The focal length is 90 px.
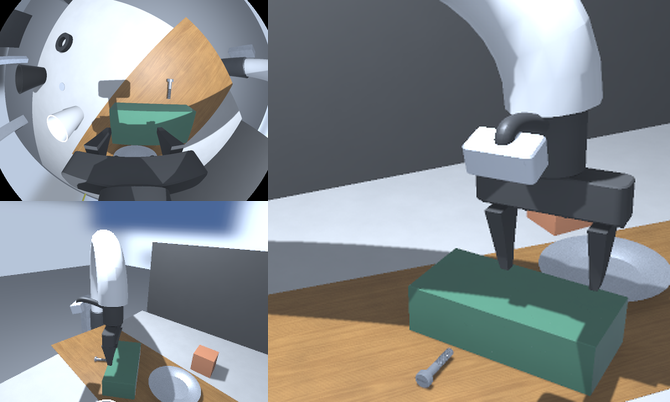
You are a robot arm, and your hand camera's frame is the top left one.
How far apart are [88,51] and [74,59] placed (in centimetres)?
4.9

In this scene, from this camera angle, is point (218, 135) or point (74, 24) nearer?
point (74, 24)

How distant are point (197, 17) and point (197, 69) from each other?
1.13 metres

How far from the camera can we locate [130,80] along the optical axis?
0.22m

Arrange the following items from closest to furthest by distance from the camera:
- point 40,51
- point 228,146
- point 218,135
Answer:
point 218,135 < point 228,146 < point 40,51

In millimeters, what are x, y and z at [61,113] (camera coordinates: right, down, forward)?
(-166, 29, 168)

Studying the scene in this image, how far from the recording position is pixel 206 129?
0.25 metres

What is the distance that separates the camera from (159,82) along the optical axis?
217 mm

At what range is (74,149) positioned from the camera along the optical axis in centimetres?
29.6

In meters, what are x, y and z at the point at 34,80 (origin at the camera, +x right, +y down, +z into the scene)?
(-0.302, -0.062, 0.166)

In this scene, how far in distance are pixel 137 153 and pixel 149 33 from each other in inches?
13.64

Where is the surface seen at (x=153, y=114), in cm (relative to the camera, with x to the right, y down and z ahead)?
(4.0, 2.9, 18.2)

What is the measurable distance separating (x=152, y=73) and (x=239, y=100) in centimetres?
181.2

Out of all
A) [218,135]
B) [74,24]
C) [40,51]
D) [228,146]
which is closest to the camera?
[74,24]

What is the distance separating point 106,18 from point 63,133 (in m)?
0.32

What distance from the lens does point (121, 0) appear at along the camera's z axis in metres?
0.60

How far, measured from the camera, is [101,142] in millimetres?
94

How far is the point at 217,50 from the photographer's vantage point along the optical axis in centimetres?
69.7

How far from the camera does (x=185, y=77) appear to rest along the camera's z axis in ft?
0.69

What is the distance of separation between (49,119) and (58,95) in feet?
0.35

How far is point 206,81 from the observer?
0.21 metres

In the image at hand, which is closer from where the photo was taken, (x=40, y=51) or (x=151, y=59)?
(x=151, y=59)

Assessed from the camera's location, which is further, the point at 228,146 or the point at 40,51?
the point at 40,51
